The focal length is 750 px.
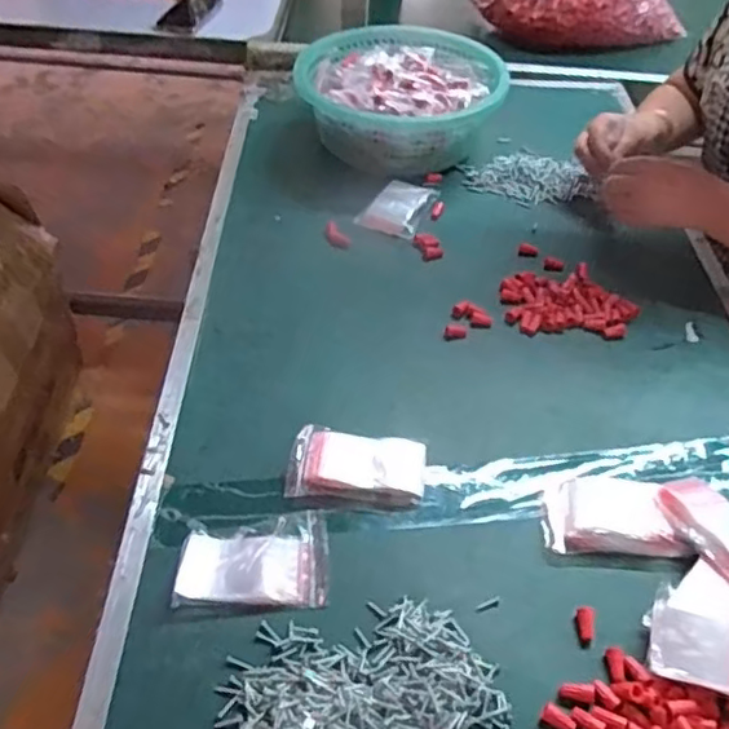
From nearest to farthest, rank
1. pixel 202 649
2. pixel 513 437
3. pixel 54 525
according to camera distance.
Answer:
pixel 202 649 → pixel 513 437 → pixel 54 525

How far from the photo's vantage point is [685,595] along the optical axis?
553 mm

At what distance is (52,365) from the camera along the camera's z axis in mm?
1494

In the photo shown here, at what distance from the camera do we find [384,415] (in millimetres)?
707

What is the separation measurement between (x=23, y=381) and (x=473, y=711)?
108.6 cm

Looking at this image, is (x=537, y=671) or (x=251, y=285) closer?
(x=537, y=671)

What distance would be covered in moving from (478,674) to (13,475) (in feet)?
3.53

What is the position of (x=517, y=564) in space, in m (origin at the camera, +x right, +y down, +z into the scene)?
(0.120, 0.157, 0.586)

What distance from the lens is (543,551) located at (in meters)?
0.59

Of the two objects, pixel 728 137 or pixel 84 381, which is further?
pixel 84 381

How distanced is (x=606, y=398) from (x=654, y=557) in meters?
0.18

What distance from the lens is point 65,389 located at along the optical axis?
1580 mm

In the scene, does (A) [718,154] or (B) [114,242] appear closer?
(A) [718,154]

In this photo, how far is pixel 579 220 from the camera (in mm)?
937

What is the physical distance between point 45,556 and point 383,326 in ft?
3.10

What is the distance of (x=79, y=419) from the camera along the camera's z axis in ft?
5.30

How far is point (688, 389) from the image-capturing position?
2.420 feet

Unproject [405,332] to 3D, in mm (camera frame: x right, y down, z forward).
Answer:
(43, -33, 779)

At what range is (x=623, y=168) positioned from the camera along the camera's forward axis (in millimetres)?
848

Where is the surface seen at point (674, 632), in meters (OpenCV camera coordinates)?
(0.220, 0.190, 0.529)

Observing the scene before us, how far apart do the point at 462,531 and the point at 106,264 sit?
1.93 m

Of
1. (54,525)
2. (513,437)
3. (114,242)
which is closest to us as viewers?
(513,437)

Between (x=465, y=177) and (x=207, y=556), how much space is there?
630 millimetres
